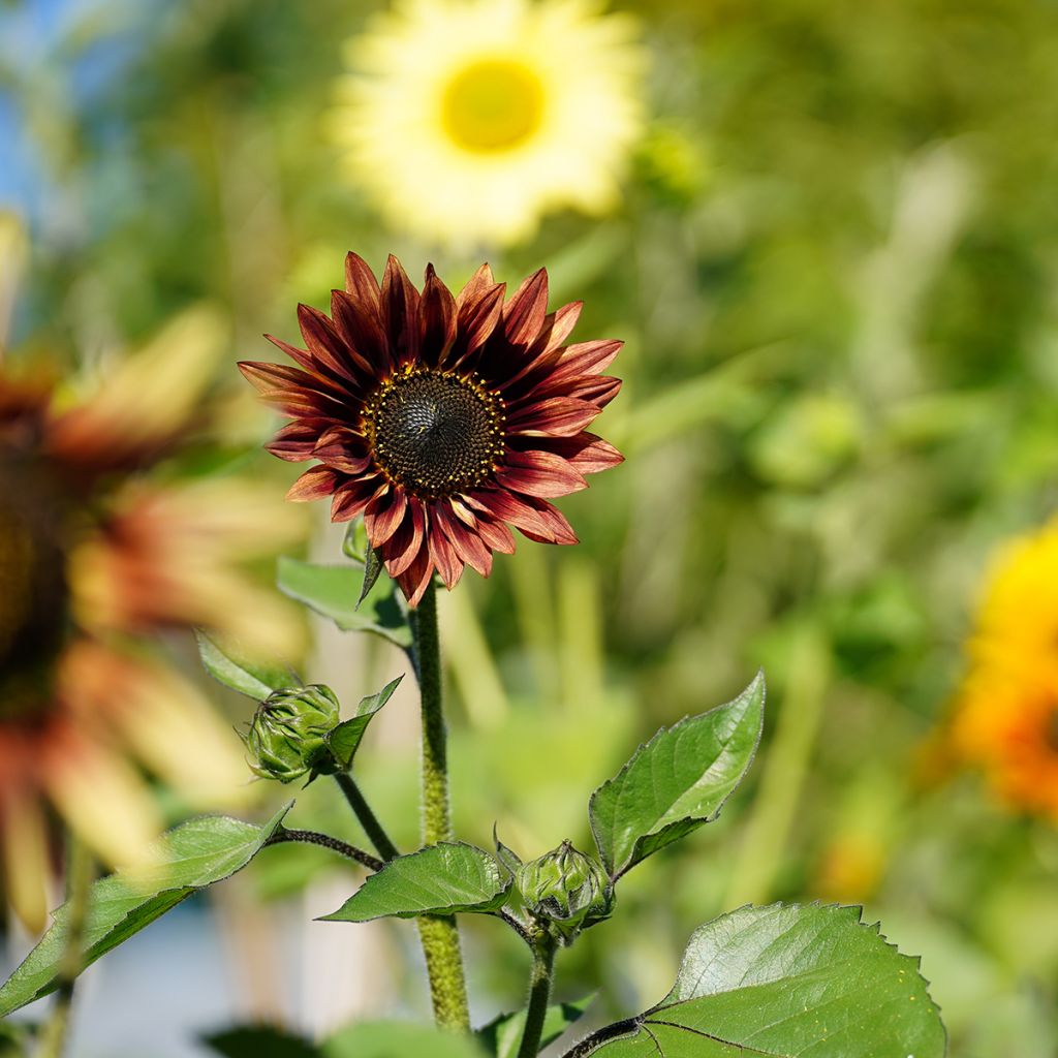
Input: Please report the distance between the lens and the green leaf at <675, 781>. Use millimetres.
Output: roughly 649 millimeters
